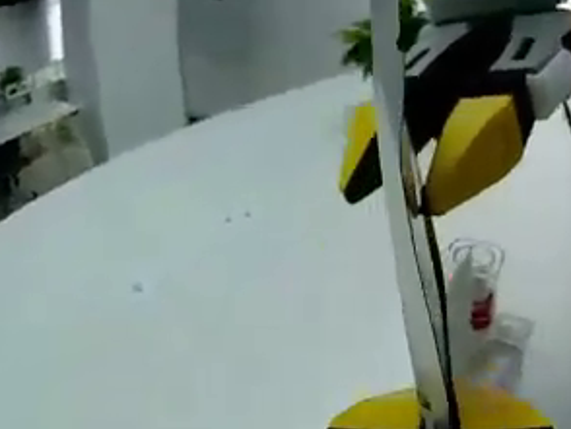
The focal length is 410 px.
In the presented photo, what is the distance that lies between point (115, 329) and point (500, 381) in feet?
1.451

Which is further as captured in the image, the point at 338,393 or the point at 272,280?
the point at 272,280

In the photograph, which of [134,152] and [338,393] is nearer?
[338,393]

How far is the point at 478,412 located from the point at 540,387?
31.6 cm

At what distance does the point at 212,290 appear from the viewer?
525mm

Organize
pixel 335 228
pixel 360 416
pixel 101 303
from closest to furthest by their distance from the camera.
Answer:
1. pixel 360 416
2. pixel 101 303
3. pixel 335 228

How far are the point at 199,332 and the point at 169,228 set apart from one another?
0.887 feet

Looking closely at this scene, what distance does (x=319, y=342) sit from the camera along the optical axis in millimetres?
421

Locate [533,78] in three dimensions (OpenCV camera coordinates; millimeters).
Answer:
(91, -54, 131)

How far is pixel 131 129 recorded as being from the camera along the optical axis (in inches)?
104.35

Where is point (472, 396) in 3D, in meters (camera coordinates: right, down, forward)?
(0.045, 0.048, 0.090)

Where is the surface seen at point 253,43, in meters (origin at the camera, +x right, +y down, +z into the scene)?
(-0.301, -1.226, 2.860)

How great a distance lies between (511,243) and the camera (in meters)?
0.515

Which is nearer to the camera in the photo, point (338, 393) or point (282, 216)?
point (338, 393)

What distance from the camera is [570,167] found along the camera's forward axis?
2.324ft

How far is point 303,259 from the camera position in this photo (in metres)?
0.557

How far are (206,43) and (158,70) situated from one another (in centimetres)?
60.5

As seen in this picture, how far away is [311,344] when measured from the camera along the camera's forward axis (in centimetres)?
42.1

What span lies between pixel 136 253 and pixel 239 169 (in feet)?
1.037

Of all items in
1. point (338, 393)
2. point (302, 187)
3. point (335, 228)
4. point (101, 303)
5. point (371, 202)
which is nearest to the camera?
point (338, 393)

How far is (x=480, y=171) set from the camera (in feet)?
0.419

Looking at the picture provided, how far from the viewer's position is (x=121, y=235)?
26.91 inches

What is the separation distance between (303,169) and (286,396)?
532 millimetres
